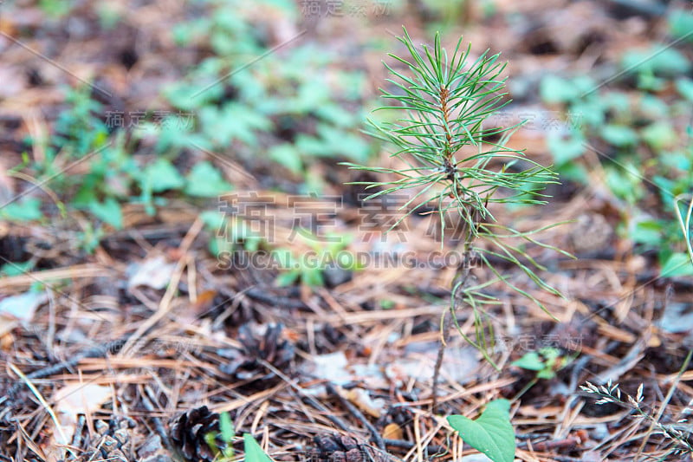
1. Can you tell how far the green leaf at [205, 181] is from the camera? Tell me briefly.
It's roughly 19.6 inches from the lens.
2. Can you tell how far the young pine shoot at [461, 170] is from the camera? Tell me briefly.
It's roughly 12.1 inches from the lens.
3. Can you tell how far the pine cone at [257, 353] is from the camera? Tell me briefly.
It's roughly 14.9 inches from the lens.
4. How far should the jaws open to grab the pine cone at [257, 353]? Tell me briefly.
Just about 1.3 inches.
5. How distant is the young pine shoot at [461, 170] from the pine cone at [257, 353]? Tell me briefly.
About 6.4 inches apart.
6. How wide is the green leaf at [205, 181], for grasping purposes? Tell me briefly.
Around 1.4 inches, I'd say.
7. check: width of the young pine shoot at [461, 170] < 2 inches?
No
